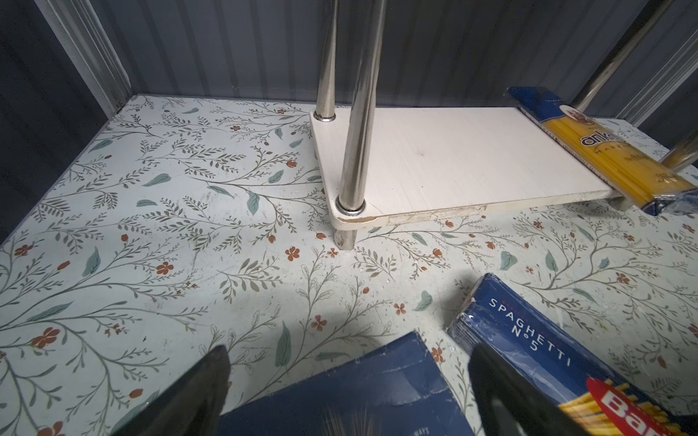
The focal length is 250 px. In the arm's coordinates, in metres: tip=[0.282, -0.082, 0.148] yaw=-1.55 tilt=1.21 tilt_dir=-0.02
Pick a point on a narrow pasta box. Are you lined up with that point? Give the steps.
Narrow pasta box: at (498, 320)
Spot straight below the gripper: (336, 393)
Gap right in the picture ≈ 0.142 m
Gap up in the picture ≈ 0.056 m
Picture right, in the arm's axes = (cos(yaw), sin(yaw)) = (cos(-1.55), sin(-1.55)) = (0.021, -1.000)
Picture up, in the arm's axes = (-sin(yaw), cos(yaw)) = (1.000, 0.021)
Move = gap right × picture right + gap up × picture up = 0.142 × (0.021, -1.000) + 0.056 × (1.000, 0.021) = (0.059, -0.141) m
Target = tip + move = (0.282, -0.082) + (0.059, -0.141) = (0.341, -0.223) m
Length of the move = √(0.059² + (-0.141)²) = 0.153 m
Lined up (within 0.02 m)? 0.153 ≥ 0.02, so no
